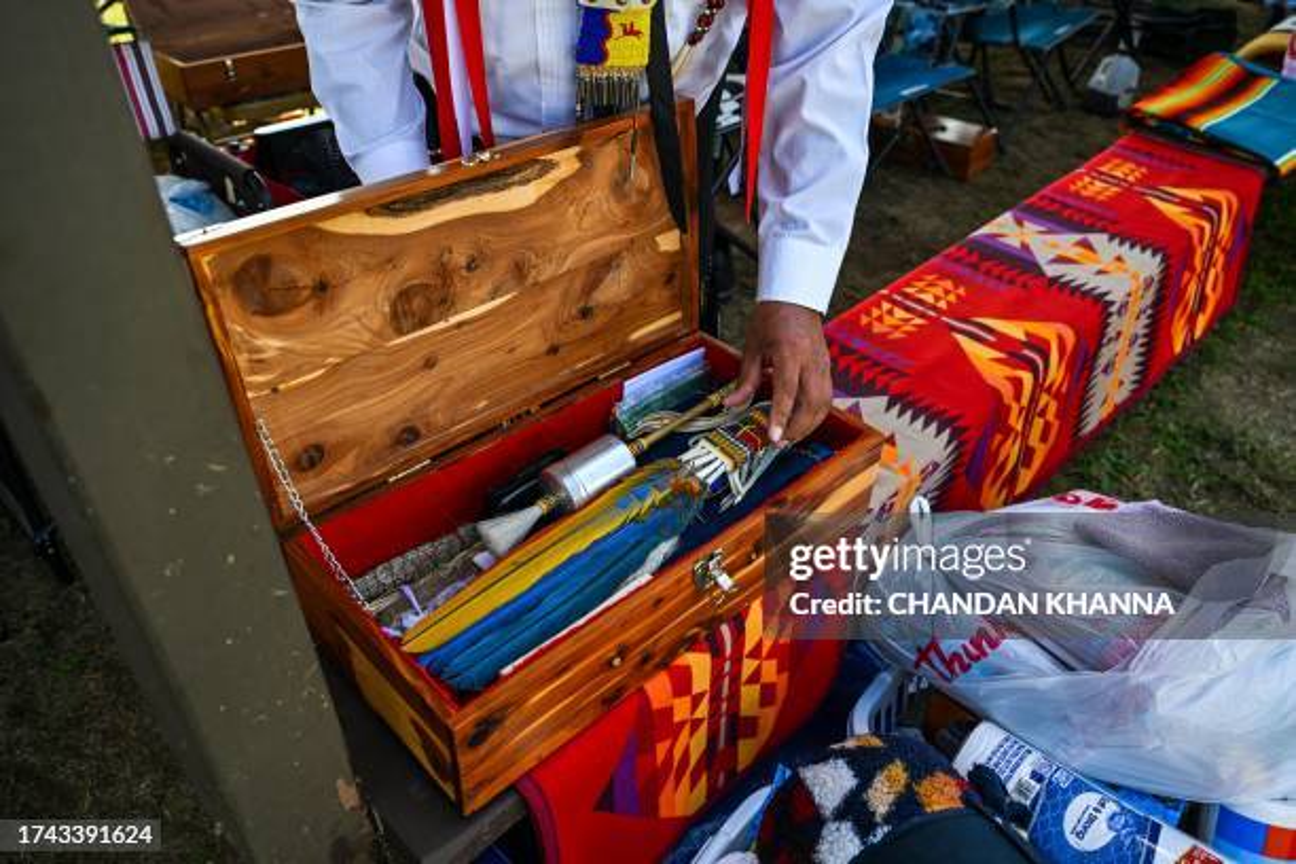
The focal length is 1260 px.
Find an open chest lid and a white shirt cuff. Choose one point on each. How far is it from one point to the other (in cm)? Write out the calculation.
Open chest lid: pixel (445, 303), depth ≈ 124.1 cm
White shirt cuff: pixel (797, 272), depth ≈ 143.3 cm
Offset in the image plane ≈ 37.5 cm
Depth offset = 143.3 - 124.1 = 19.2 cm
Distance = √(offset in the image plane² + depth offset²) = √(37.5² + 19.2²) = 42.1 cm
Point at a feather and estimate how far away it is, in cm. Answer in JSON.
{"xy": [555, 553], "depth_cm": 122.8}
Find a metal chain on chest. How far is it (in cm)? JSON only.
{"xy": [303, 511], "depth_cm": 119.4}
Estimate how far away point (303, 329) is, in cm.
113.9
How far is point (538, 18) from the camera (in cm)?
130.9
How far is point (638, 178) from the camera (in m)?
1.351
